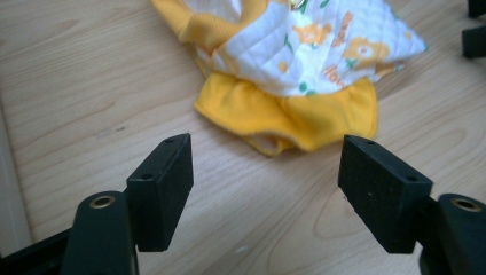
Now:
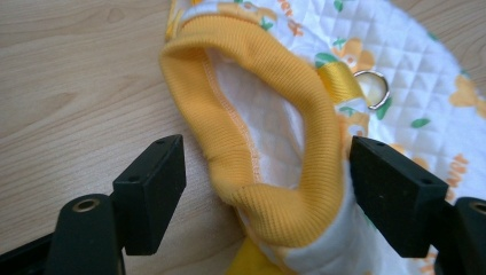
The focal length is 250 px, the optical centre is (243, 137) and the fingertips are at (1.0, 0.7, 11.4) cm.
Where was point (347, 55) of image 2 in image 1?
out of view
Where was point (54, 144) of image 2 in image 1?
[68, 47]
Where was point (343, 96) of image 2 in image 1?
out of view
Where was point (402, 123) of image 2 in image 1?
[315, 7]
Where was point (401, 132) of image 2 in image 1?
[315, 14]
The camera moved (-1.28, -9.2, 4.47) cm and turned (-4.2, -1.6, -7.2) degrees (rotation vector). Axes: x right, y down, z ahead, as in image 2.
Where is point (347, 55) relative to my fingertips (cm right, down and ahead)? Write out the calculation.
Same point in image 1: out of view, so can't triangulate
Estimated depth ≈ 16.4 cm
Right of the camera = (x − centre x) × depth / focal length = (347 − 243) × 16.4 / 250 = 6.8 cm
Down from the camera = (y − centre y) × depth / focal length = (55 − 137) × 16.4 / 250 = -5.4 cm
From the fingertips = (right, down, depth) − fingertips = (6.8, -5.4, 16.4) − (1.0, 0.7, 11.4) = (5.8, -6.1, 5.0) cm
Between the fingers? no
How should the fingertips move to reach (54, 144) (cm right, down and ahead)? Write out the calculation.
Same point in image 1: (68, 47)
Lens distortion: small
Without the rotation = (68, 47) rotated by (4.2, 1.6, 7.2) degrees = (87, 6)
Shift in y = 6 − 144 = -138 px
Pixels from centre = 6 − 137 = -131 px
Depth = (focal length × move down − pixels from centre × move ahead) / shift = (250 × (-9.2) − (-131) × 4.47) / (-138) = (-2300 − (-585.57)) / (-138) = -1714.43 / (-138) = 12.4 cm
Right of the camera = (x − centre x) × depth / focal length = (54 − 243) × 12.4 / 250 = -9.4 cm
Down from the camera = (y − centre y) × depth / focal length = (144 − 137) × 12.4 / 250 = 0.3 cm
From the fingertips = (right, down, depth) − fingertips = (-9.4, 0.3, 12.4) − (1.0, 0.7, 11.4) = (-10.4, -0.4, 1.0) cm
Between the fingers? no
